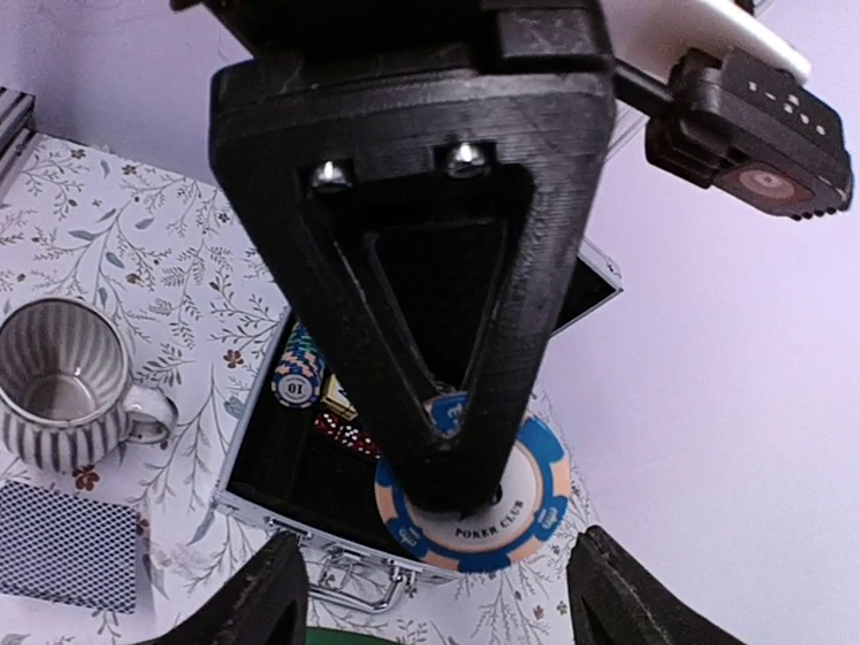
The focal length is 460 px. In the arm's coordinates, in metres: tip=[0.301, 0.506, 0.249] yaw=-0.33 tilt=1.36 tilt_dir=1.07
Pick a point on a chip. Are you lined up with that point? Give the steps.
Chip: pixel (505, 531)
Spot straight below the gripper: (437, 553)
Gap right in the image ≈ 0.003 m
Gap up in the image ≈ 0.000 m
Image right, in the arm's axes = (cos(yaw), sin(yaw)) = (cos(-0.33), sin(-0.33)) = (0.946, -0.324)
Image up, in the arm's axes = (-sin(yaw), cos(yaw)) = (0.324, 0.946)
Move = gap right × image right + gap up × image up = 0.003 × (0.946, -0.324) + 0.000 × (0.324, 0.946) = (0.003, -0.001) m
New position = tip + move = (0.301, 0.506) + (0.003, -0.001) = (0.304, 0.505) m
Length of the move = √(0.003² + (-0.001)²) = 0.003 m
Lined up (within 0.02 m)? 0.003 < 0.02, so yes
